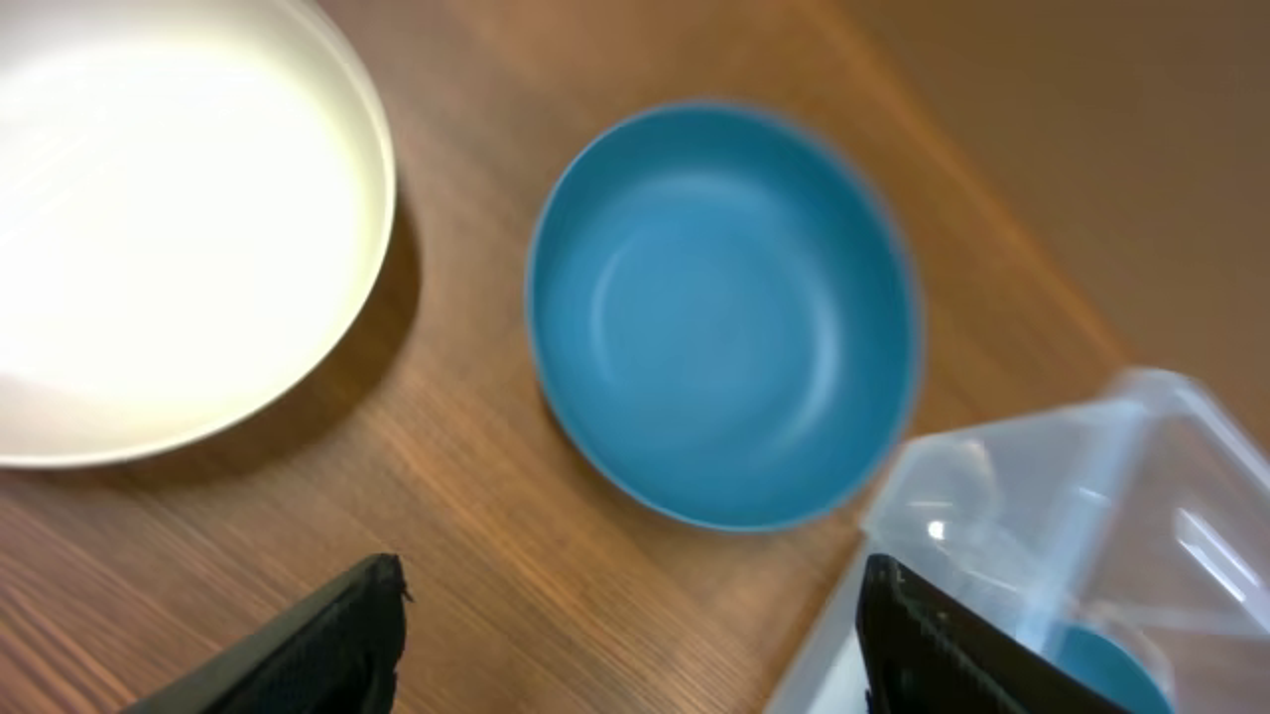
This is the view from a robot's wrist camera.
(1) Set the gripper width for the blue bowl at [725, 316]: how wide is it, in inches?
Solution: Approx. 7.8 inches.
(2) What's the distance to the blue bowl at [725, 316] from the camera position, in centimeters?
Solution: Approx. 34.9 centimeters.
